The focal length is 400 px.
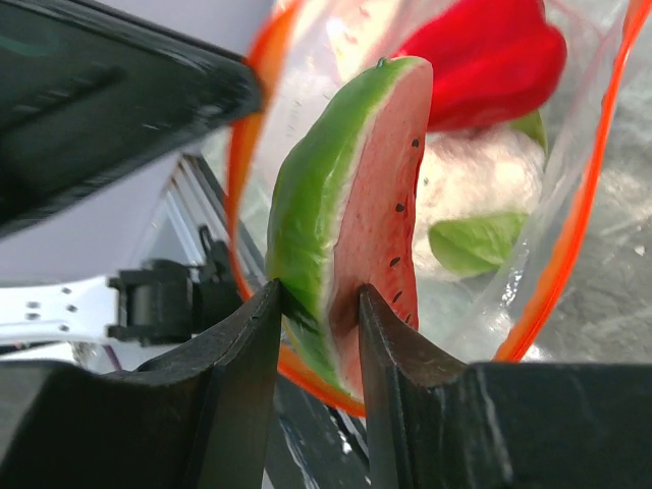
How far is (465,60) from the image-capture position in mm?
199

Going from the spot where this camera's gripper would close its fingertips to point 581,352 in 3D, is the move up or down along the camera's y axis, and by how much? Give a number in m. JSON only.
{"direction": "down", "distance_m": 0.053}

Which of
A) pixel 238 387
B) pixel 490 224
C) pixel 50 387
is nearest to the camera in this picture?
pixel 50 387

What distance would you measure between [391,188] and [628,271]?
0.627ft

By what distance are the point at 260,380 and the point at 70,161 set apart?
0.08 metres

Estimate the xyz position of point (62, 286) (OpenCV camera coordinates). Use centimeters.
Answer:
(-25.2, 4.1, 36.7)

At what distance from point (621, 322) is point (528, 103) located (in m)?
0.15

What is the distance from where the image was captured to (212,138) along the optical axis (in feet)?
2.00

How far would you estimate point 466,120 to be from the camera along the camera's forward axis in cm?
22.0

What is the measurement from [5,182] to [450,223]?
17.9 centimetres

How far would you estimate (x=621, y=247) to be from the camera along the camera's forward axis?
0.816ft

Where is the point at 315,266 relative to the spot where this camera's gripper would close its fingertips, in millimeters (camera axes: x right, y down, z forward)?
(0, -11, -25)

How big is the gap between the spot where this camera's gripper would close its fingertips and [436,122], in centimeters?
12.5

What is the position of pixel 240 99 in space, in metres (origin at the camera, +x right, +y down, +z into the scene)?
(-0.026, -0.039, 0.110)

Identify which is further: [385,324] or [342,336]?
[342,336]

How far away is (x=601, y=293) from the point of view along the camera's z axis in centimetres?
25.3

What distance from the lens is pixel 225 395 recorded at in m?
0.06

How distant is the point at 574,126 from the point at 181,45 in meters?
0.27

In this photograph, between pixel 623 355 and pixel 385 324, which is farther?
pixel 623 355

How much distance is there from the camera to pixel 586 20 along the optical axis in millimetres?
278

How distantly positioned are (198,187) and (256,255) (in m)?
0.18

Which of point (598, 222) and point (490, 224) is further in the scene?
point (598, 222)

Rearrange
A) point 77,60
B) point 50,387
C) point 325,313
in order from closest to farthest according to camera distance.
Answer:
1. point 50,387
2. point 77,60
3. point 325,313

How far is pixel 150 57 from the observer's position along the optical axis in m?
0.10

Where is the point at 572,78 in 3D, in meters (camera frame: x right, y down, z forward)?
(0.168, -0.115, 0.279)

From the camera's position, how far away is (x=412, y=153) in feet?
0.52

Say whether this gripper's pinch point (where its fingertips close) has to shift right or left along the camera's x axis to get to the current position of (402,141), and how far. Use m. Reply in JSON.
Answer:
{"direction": "right", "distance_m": 0.031}
